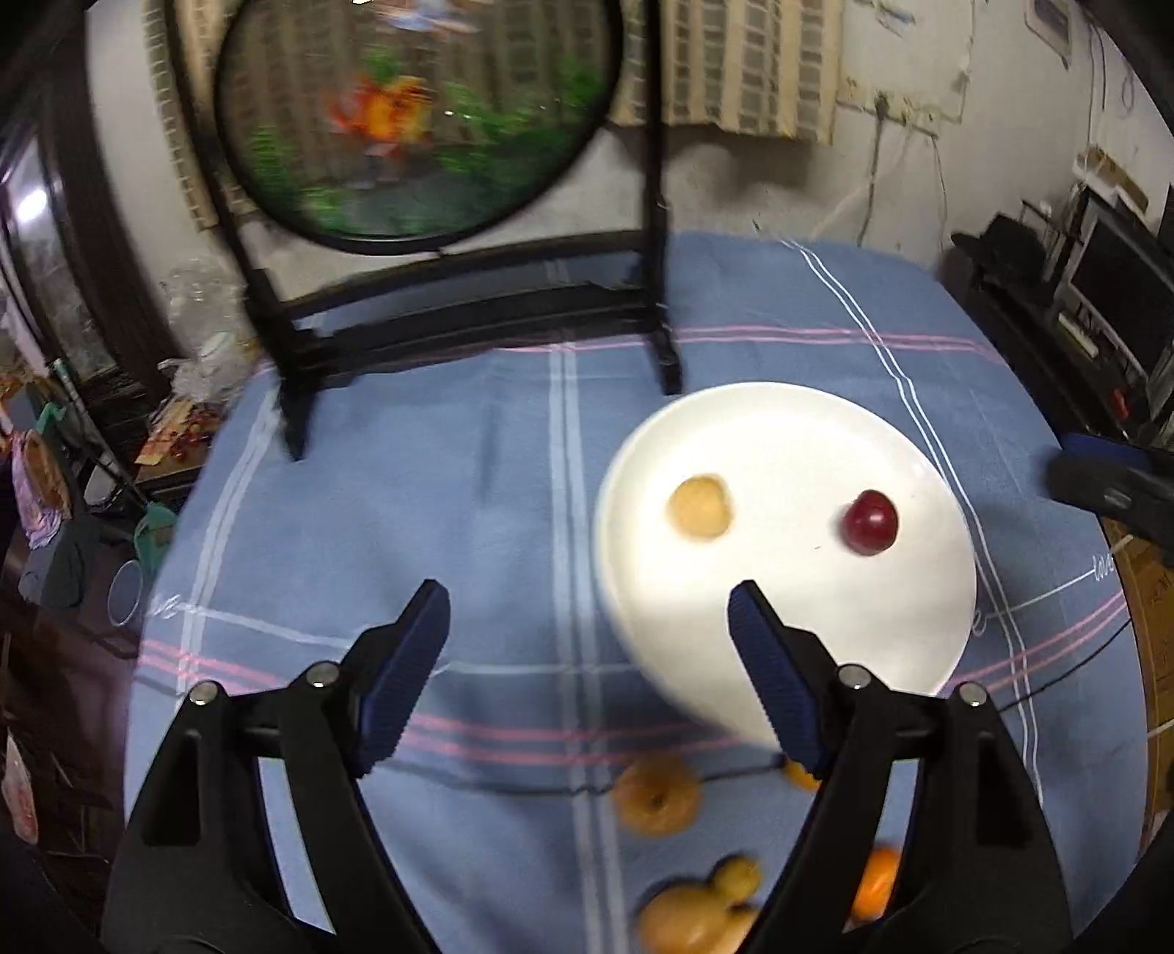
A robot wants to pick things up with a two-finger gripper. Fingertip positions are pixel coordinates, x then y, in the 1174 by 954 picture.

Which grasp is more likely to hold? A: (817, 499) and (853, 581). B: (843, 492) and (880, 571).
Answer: B

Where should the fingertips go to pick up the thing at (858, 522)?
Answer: [[835, 500], [896, 562]]

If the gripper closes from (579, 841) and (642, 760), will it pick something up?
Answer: No

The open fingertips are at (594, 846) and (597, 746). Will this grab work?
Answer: No

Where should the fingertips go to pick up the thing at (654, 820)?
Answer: [[649, 743], [653, 843]]

